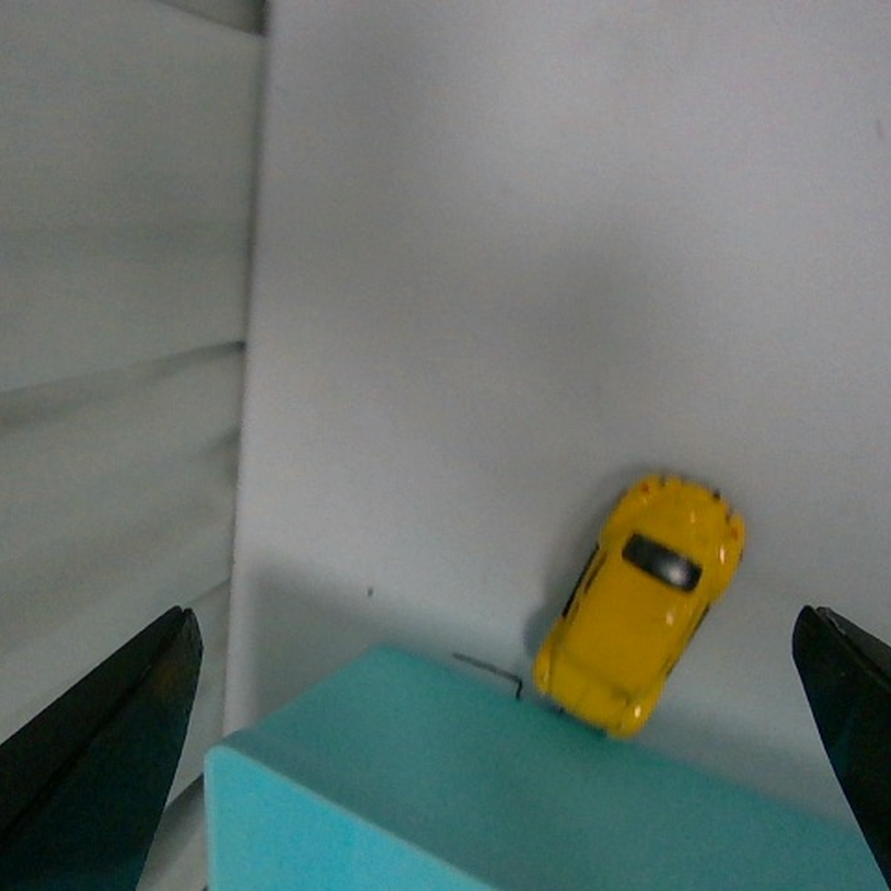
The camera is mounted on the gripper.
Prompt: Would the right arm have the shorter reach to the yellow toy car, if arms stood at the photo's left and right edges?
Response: Yes

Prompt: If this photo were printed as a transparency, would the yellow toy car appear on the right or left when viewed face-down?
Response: Left

